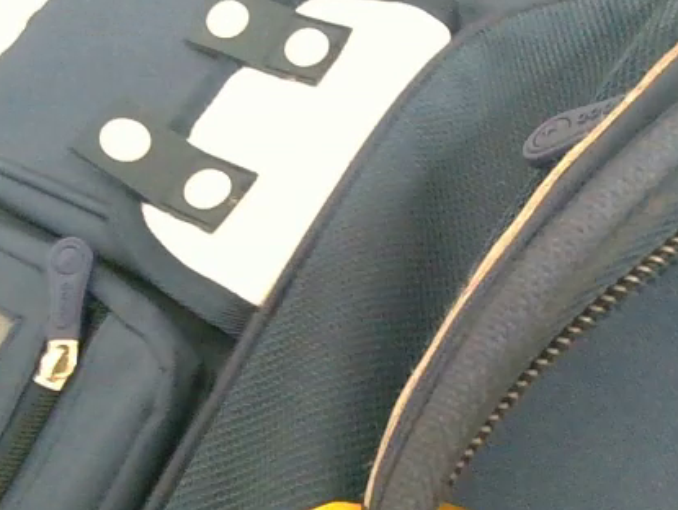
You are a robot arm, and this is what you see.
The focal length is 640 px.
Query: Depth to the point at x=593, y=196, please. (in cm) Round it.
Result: 6 centimetres
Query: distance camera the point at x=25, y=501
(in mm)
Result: 169 millimetres
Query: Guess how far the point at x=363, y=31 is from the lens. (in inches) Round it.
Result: 8 inches
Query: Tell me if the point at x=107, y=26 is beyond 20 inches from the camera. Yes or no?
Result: no
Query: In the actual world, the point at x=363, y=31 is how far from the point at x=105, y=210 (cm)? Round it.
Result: 10 centimetres
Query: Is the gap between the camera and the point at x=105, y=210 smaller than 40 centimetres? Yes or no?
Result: yes
